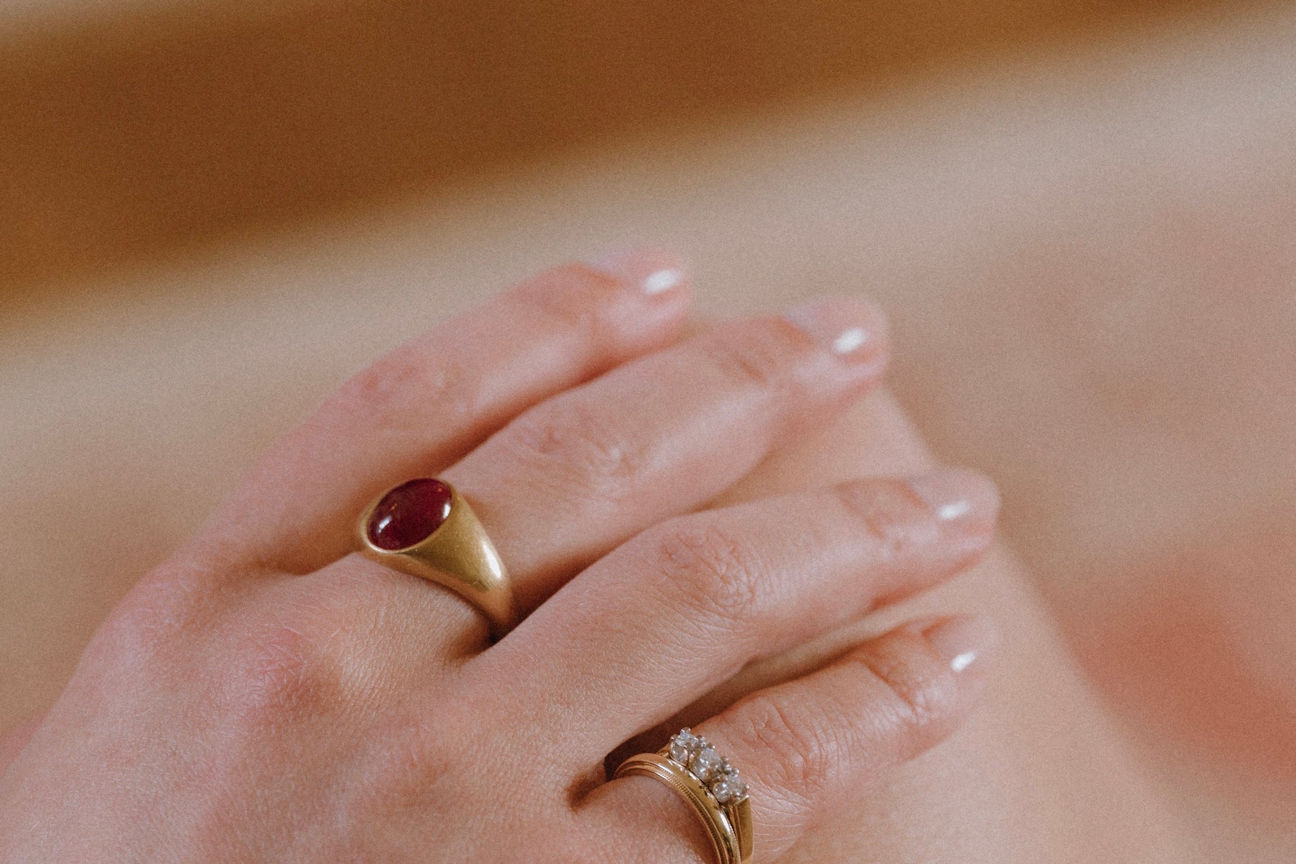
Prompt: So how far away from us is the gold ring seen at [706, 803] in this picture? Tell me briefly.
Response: 0.321 m.

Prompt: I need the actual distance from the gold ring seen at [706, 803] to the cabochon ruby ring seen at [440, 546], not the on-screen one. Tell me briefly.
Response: roughly 0.051 m

